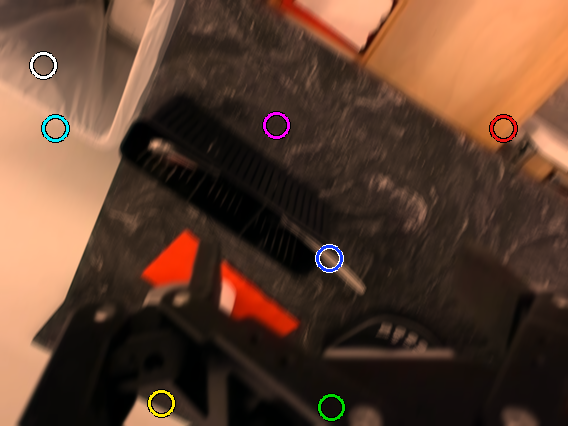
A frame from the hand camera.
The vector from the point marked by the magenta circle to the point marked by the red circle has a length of 31.2 cm.
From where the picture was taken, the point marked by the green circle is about 7.2 cm away.
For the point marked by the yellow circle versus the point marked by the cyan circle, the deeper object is the point marked by the cyan circle.
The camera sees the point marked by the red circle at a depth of 60.8 cm.
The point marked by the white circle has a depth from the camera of 81.0 cm.
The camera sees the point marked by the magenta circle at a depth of 55.2 cm.
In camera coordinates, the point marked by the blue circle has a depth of 49.0 cm.
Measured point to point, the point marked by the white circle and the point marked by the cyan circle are 33.4 cm apart.
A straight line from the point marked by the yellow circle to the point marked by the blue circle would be 46.8 cm long.
